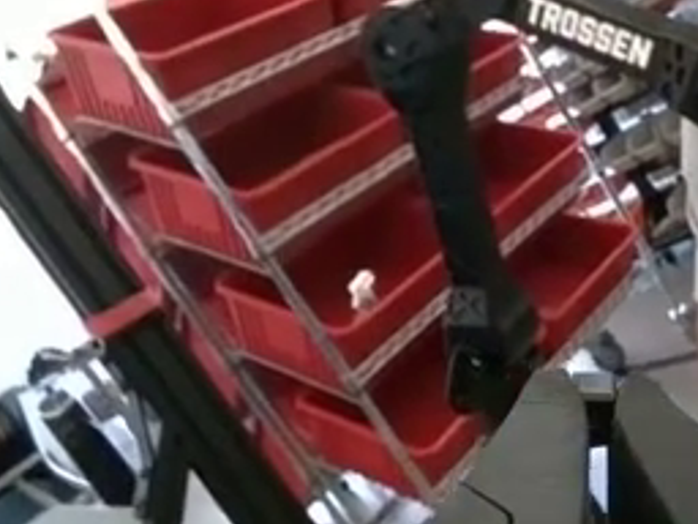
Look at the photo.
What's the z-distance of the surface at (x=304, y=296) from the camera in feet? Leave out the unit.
6.8
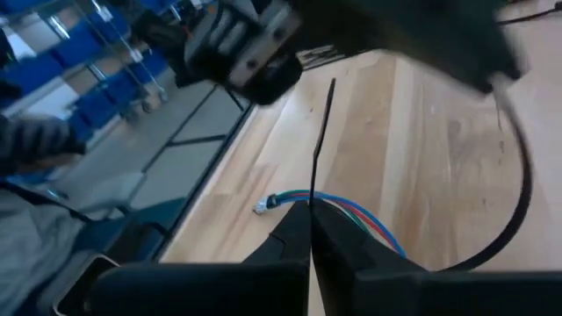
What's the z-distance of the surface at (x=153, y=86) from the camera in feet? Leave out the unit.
10.8
